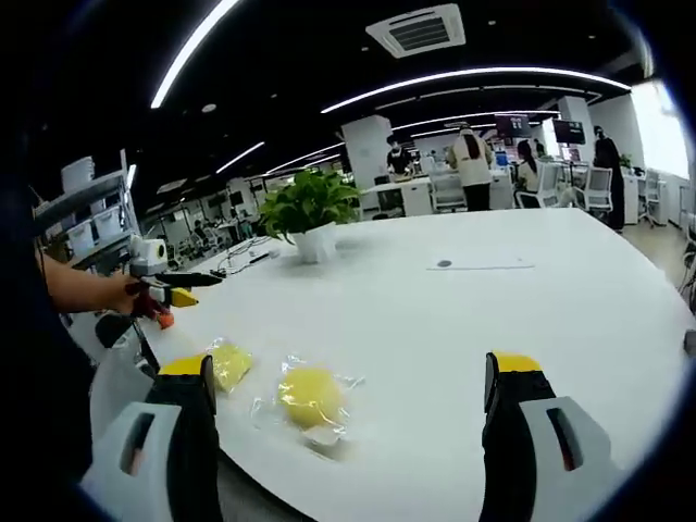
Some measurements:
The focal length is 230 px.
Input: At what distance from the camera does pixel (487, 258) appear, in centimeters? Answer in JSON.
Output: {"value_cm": 53.0}
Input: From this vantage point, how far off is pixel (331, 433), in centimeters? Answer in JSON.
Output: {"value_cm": 20.0}
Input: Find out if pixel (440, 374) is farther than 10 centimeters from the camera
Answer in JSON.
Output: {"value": true}
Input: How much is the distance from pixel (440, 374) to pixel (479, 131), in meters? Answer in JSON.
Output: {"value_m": 7.189}
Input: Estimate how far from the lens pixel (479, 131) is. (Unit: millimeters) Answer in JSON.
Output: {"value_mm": 5151}
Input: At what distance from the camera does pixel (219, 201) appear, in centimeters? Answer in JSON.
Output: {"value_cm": 552.5}
